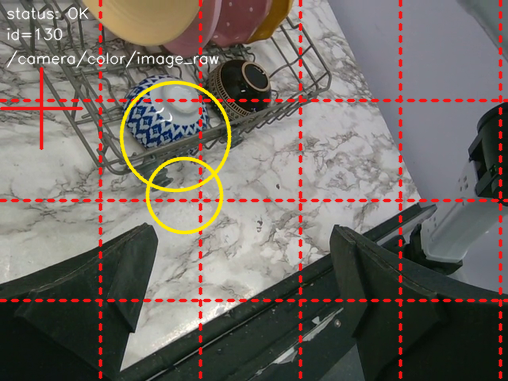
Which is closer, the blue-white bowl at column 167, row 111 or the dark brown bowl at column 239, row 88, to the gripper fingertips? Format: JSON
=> {"value": "blue-white bowl"}
